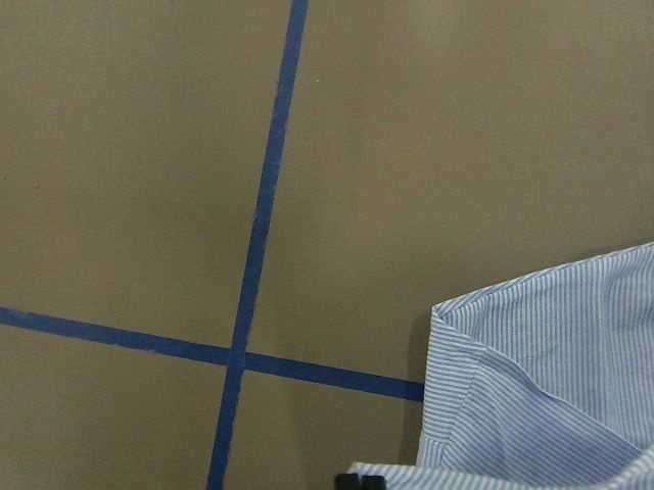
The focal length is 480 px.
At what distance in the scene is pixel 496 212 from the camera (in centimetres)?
26.4

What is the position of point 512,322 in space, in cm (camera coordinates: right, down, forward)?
(9.9, 4.0, 25.5)

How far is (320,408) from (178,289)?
10.5 cm

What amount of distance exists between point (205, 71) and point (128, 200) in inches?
3.56

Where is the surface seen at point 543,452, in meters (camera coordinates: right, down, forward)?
(0.113, 0.107, 0.248)

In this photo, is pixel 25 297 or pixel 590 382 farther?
pixel 25 297

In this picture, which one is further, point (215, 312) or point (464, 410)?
point (215, 312)

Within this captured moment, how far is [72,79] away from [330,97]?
0.533ft

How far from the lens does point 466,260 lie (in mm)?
263

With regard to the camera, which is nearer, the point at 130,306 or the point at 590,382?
the point at 590,382

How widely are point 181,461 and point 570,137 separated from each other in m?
0.282

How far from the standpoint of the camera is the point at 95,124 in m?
0.290

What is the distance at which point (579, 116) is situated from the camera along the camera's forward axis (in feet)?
0.870

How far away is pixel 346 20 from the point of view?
0.930 ft

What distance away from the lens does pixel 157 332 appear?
0.273 metres

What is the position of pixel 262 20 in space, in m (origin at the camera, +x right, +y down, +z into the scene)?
(-0.040, -0.138, 0.288)

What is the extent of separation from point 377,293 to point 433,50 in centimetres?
14.4

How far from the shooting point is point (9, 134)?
0.967ft

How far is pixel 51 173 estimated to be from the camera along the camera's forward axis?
0.947ft

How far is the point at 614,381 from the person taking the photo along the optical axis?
0.248m

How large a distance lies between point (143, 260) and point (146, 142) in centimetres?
7.1
